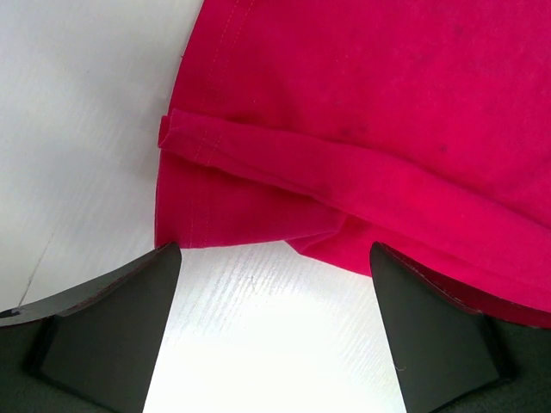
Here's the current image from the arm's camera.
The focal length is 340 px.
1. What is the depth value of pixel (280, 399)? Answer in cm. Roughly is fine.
~21 centimetres
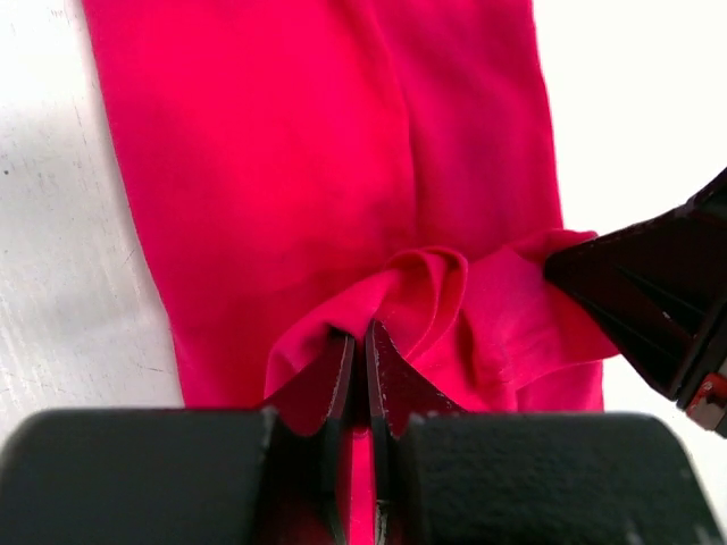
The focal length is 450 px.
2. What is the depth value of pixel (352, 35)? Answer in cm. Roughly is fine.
~16 centimetres
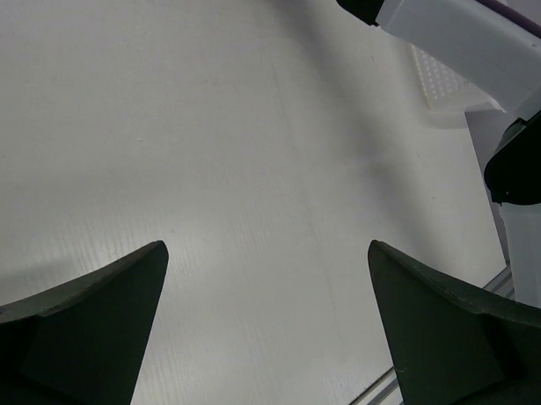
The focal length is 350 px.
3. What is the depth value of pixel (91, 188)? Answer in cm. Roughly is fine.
~25 centimetres
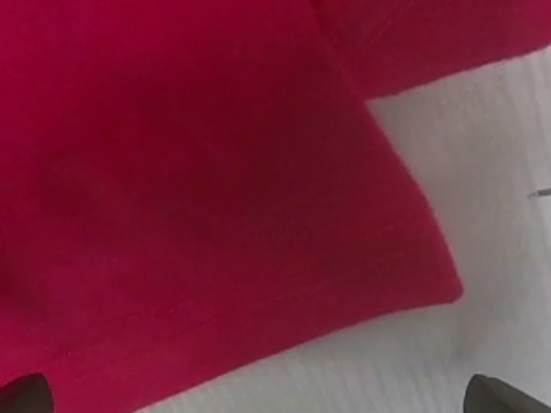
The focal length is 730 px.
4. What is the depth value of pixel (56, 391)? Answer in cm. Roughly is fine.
~17 centimetres
